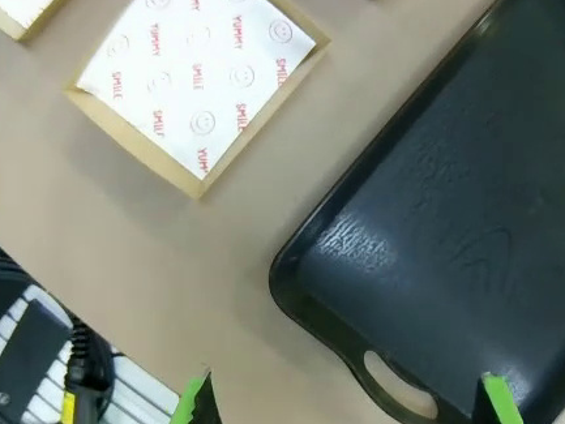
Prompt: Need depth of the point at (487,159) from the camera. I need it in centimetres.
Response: I'd say 34.6 cm.

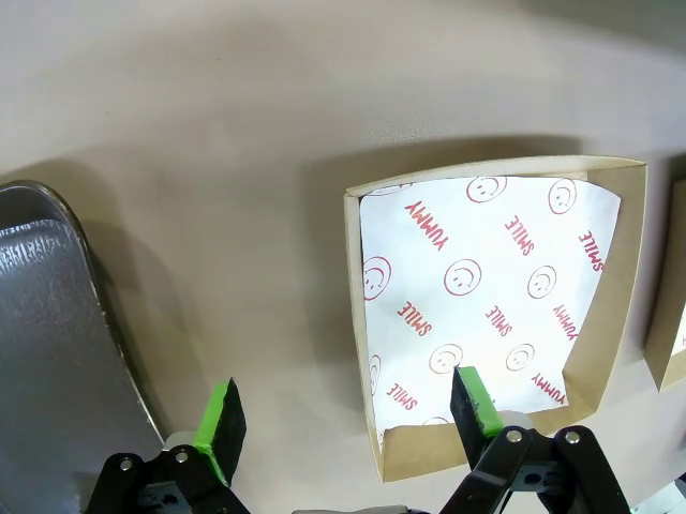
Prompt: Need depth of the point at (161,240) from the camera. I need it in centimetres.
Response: I'd say 14.5 cm.

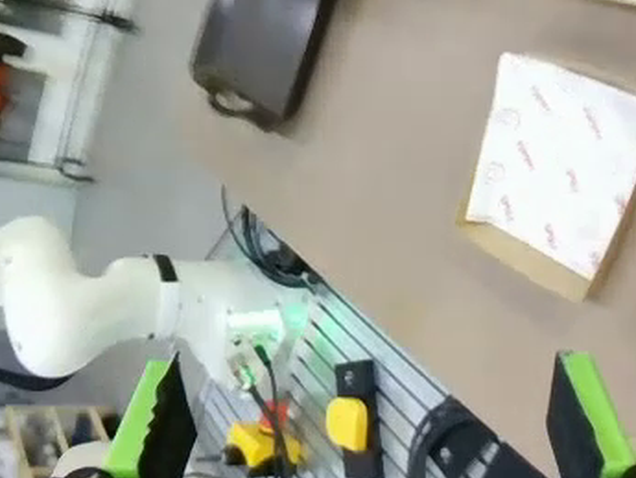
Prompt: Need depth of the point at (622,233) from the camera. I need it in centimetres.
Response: I'd say 41.5 cm.

